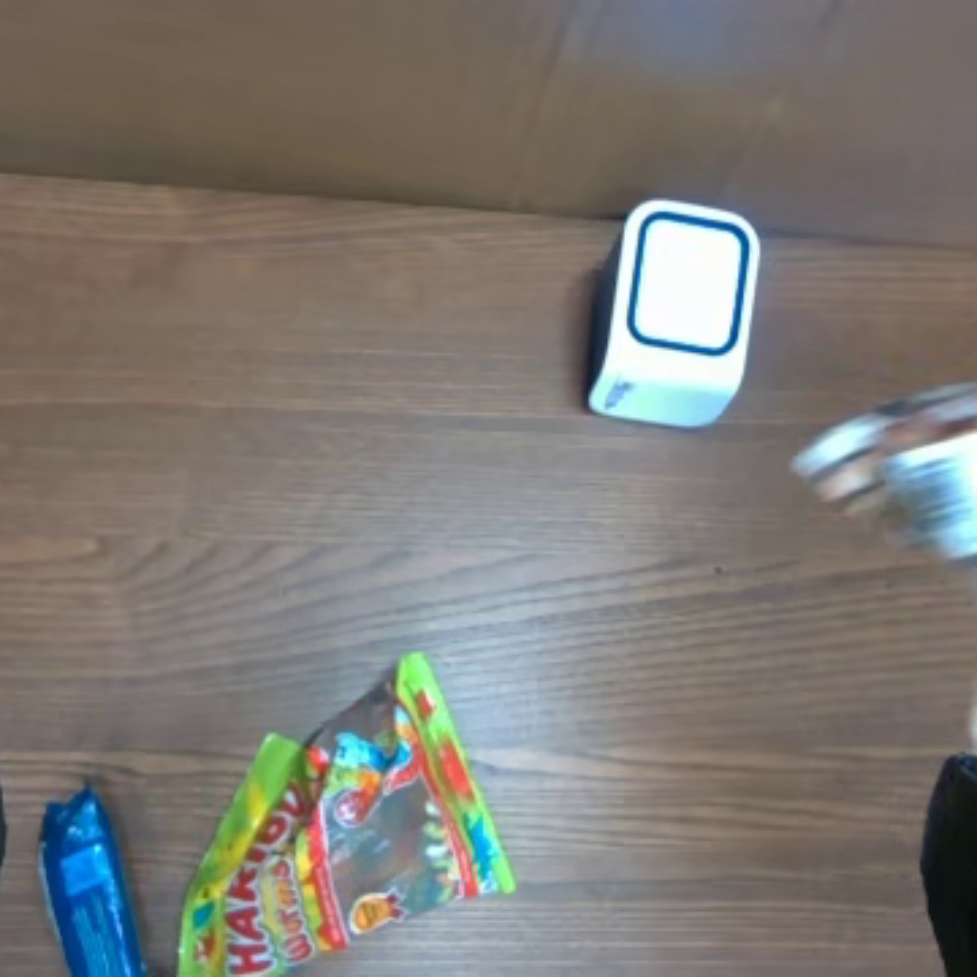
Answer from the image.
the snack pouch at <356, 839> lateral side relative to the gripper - Left.
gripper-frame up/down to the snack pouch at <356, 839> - Down 28.2 centimetres.
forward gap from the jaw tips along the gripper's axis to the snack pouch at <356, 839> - 25.1 centimetres.
